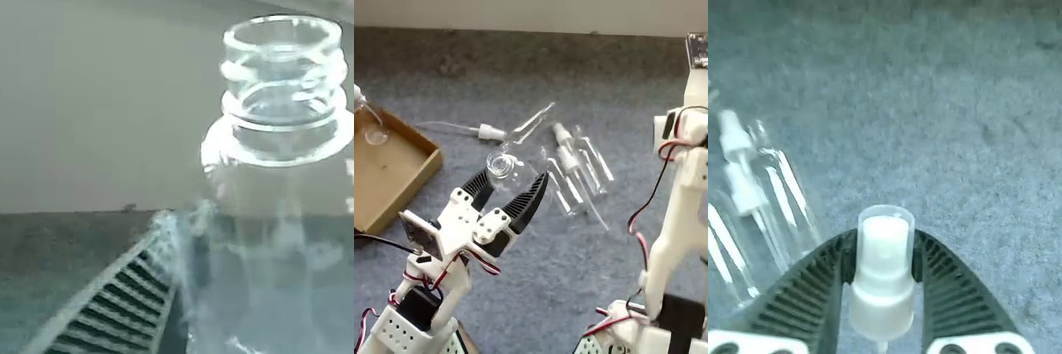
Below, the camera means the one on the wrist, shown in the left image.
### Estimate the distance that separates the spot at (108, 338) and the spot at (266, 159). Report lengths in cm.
Around 4.4 centimeters, point to point.

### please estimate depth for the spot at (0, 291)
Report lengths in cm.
39.5 centimeters.

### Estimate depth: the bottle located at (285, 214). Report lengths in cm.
10.0 centimeters, roughly.

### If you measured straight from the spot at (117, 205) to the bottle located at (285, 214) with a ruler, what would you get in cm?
About 42.6 centimeters apart.

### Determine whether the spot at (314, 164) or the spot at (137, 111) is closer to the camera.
The spot at (314, 164), it seems.

